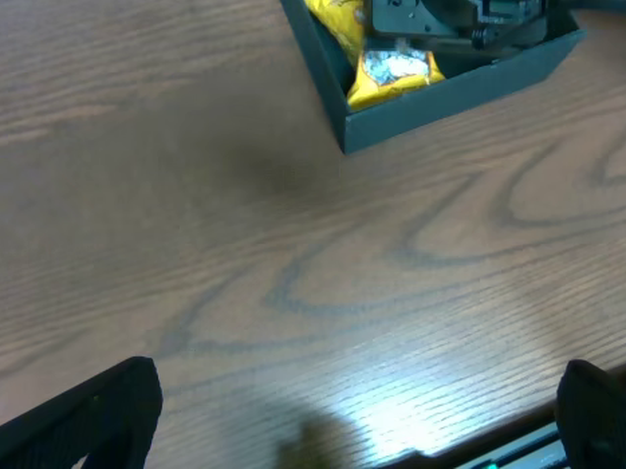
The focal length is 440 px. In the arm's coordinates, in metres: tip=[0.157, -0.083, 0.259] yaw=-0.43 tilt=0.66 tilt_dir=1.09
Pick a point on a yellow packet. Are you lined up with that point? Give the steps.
Yellow packet: at (394, 73)
Spot straight below the gripper: (340, 335)
Gap right in the picture ≈ 0.042 m
Gap up in the picture ≈ 0.213 m
Picture right, in the arm's axes = (cos(yaw), sin(yaw)) = (cos(-0.43), sin(-0.43)) = (0.909, -0.417)
Picture up, in the arm's axes = (-sin(yaw), cos(yaw)) = (0.417, 0.909)
Move = gap right * picture right + gap up * picture up = 0.042 * (0.909, -0.417) + 0.213 * (0.417, 0.909) = (0.127, 0.176) m
Target = tip + move = (0.157, -0.083) + (0.127, 0.176) = (0.284, 0.093) m
Distance to move = sqrt(0.127^2 + 0.176^2) = 0.217 m
Lined up (within 0.02 m)? 0.217 >= 0.02, so no
